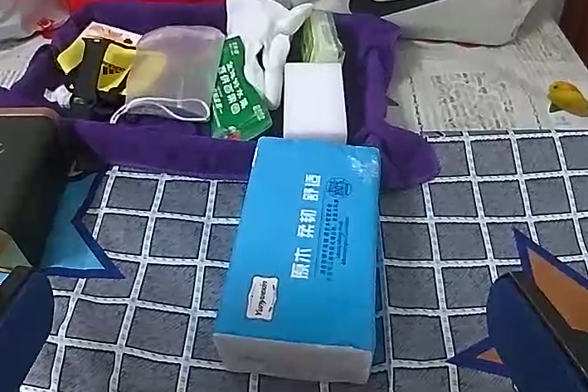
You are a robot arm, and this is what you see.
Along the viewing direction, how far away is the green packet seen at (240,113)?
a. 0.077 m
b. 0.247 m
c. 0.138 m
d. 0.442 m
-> d
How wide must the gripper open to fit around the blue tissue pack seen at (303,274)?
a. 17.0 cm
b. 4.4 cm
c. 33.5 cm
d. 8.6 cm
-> d
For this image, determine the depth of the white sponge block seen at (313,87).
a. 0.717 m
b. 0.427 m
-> b
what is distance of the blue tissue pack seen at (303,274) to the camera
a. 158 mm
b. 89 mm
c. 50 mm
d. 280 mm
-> d
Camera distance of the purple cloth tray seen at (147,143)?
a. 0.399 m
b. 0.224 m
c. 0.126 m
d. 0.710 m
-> a
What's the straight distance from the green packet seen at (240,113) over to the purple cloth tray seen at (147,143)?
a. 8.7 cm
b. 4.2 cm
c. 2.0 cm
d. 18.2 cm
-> a
